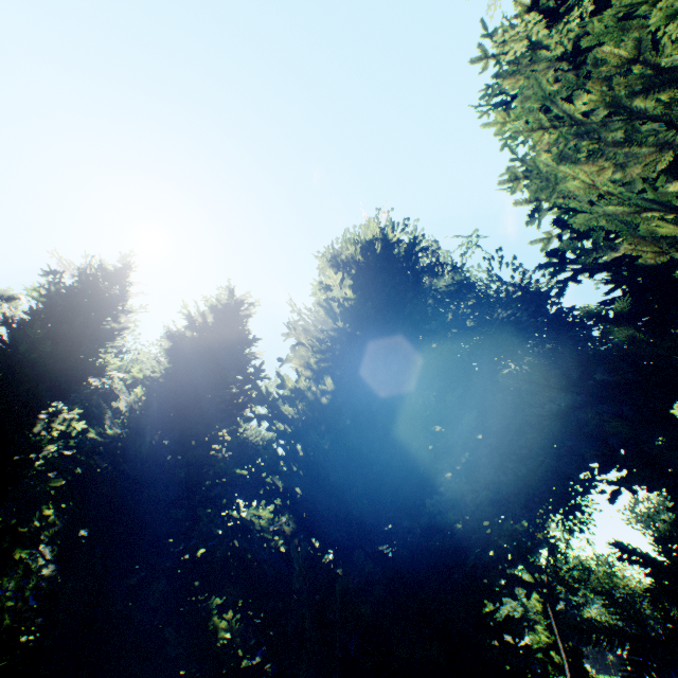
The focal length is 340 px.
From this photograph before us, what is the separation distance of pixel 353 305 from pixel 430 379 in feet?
35.5

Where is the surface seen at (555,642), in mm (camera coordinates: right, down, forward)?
(29996, 42024, 46938)

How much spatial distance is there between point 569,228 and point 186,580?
10.7 metres

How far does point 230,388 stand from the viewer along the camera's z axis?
10586 millimetres

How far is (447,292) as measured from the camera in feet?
70.0

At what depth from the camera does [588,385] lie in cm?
487

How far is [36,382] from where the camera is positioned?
33.7ft

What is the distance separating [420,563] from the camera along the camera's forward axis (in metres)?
5.45

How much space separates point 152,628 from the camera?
22.0ft

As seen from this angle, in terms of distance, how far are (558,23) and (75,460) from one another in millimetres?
14657

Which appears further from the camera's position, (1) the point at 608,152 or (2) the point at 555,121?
(2) the point at 555,121

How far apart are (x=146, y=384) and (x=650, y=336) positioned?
11.5 meters

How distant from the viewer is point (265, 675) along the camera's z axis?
5.67 metres

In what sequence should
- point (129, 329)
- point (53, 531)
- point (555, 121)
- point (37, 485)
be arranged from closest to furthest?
point (53, 531), point (37, 485), point (555, 121), point (129, 329)

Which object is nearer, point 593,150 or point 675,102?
point 675,102

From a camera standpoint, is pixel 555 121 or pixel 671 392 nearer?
pixel 671 392

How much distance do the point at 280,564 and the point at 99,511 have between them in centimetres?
426

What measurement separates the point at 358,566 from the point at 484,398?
17.4 meters

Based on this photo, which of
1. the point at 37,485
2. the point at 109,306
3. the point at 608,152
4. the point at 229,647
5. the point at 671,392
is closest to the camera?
the point at 671,392

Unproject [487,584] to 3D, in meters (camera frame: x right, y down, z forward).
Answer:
(3.03, 4.99, 6.89)

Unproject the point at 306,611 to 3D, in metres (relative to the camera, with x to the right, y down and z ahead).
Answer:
(-0.43, 3.65, 4.53)

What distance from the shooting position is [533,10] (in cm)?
881

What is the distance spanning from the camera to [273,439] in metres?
34.2
